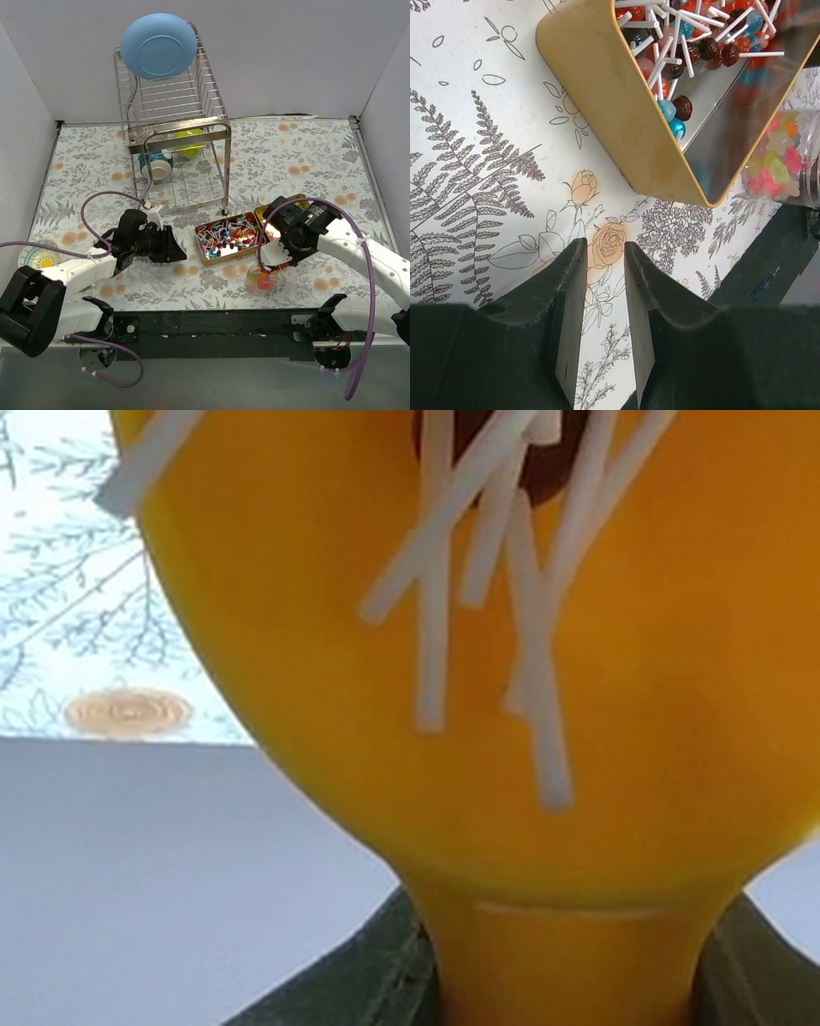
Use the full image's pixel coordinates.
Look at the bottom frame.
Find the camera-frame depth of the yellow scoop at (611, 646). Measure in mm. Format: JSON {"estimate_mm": 95}
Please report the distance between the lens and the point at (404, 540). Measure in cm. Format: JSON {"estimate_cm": 9.4}
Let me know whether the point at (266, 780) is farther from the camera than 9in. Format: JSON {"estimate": true}
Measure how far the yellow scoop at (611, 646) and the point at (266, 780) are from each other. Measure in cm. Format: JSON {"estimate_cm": 39.9}
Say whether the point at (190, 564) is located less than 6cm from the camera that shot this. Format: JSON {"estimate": false}
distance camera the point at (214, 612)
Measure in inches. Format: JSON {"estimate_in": 3.4}
